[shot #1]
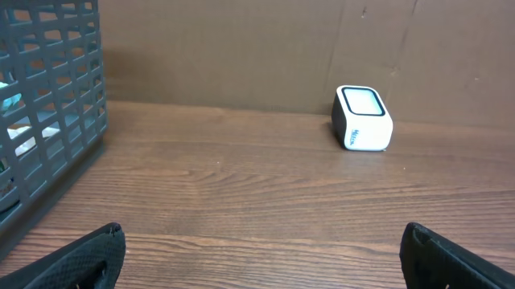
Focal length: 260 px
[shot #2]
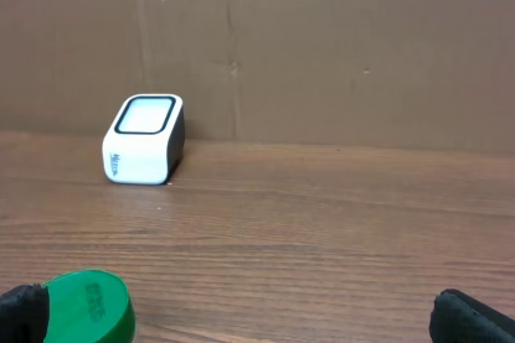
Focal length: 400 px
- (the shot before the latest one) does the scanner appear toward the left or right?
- right
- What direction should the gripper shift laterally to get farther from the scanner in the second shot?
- right
